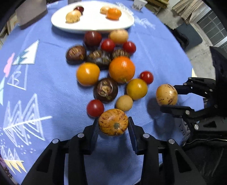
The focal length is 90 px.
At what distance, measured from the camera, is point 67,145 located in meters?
0.067

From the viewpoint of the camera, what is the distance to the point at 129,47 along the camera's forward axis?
0.535ft

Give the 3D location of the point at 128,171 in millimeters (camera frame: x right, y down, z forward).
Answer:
(28, 147, 125)

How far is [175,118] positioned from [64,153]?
24.3 centimetres

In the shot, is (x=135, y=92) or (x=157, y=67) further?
(x=157, y=67)

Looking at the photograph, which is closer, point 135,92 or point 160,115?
point 135,92

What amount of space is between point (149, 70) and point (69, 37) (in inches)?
8.37

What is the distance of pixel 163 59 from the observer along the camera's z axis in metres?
0.221

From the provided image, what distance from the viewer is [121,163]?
12.8 cm

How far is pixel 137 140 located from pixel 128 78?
0.093m

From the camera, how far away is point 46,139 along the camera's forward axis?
105 millimetres

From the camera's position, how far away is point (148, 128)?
0.158m

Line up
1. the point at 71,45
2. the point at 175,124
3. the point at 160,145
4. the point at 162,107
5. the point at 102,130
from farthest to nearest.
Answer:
the point at 175,124 → the point at 71,45 → the point at 162,107 → the point at 102,130 → the point at 160,145

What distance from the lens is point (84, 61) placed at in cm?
15.0

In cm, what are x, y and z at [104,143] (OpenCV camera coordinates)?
(-1.5, 7.9, 13.1)

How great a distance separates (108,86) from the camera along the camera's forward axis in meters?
0.133

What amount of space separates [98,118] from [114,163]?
0.314 feet
